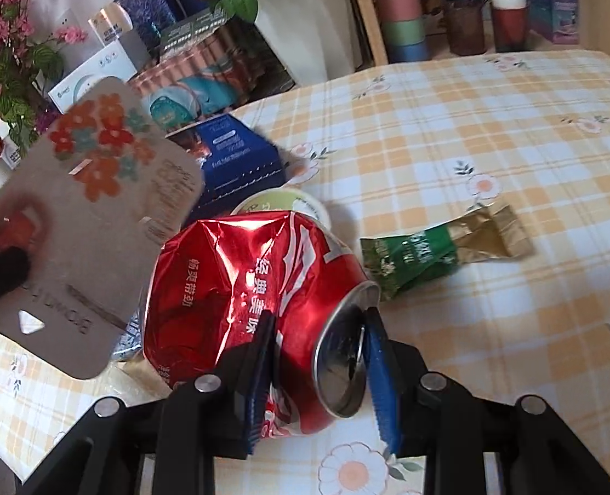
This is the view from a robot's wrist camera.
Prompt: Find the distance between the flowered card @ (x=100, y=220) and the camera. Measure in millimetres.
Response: 167 millimetres

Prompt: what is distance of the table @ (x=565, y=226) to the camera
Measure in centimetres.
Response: 19.5 centimetres

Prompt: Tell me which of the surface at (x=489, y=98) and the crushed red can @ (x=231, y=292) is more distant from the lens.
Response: the surface at (x=489, y=98)

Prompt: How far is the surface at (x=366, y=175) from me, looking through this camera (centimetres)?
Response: 29.9 centimetres

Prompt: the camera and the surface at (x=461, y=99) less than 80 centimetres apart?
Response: yep

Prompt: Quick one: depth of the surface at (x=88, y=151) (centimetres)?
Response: 16.1 centimetres

